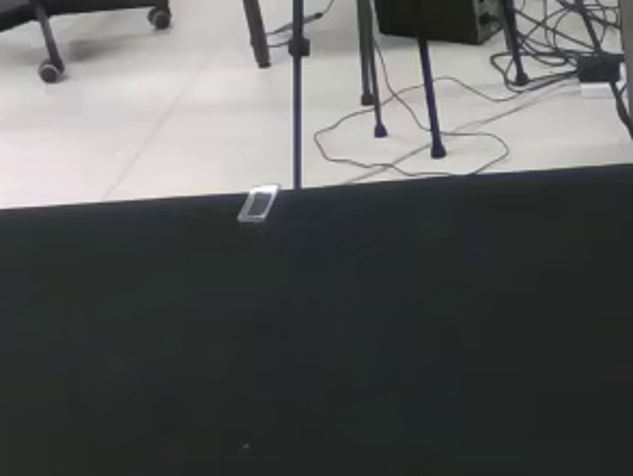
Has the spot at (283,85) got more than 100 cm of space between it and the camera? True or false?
True
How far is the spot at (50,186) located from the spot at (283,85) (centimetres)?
58.6
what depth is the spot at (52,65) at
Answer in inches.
128.1
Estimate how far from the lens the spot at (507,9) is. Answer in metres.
2.940
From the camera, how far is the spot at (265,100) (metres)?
2.940
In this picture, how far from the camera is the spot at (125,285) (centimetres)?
78.6
